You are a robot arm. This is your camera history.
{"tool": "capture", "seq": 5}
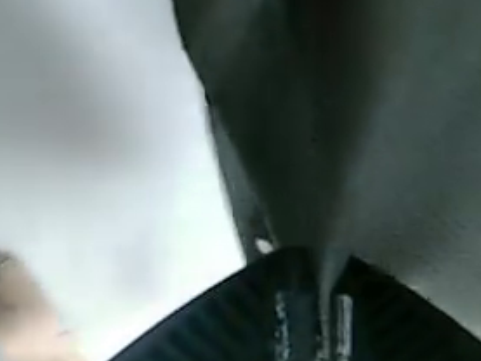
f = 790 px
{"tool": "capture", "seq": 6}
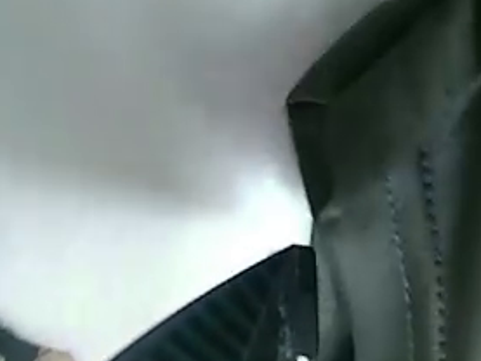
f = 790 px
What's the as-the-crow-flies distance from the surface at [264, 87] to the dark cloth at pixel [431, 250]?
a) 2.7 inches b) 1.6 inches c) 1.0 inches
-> b
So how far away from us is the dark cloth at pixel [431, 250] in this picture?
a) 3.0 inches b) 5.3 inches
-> b
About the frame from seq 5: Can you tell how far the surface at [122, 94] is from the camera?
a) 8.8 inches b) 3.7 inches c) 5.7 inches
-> c
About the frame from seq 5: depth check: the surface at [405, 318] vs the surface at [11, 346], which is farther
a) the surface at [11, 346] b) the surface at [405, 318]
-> a
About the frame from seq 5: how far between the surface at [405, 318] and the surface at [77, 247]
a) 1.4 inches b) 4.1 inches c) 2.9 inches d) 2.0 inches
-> c
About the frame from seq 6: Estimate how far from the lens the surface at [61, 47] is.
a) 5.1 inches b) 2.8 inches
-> a
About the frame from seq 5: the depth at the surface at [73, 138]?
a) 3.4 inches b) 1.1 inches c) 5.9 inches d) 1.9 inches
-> c
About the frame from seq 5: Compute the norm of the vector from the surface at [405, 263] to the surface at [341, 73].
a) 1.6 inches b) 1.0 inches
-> a
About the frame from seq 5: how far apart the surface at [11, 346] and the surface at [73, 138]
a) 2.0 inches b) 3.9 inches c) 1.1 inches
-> a
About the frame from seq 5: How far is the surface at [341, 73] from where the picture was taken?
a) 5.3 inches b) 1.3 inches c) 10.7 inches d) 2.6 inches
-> a
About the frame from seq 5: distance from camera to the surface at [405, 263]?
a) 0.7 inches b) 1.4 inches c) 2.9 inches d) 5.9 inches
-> d
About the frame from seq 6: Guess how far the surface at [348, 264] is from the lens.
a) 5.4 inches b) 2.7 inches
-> a
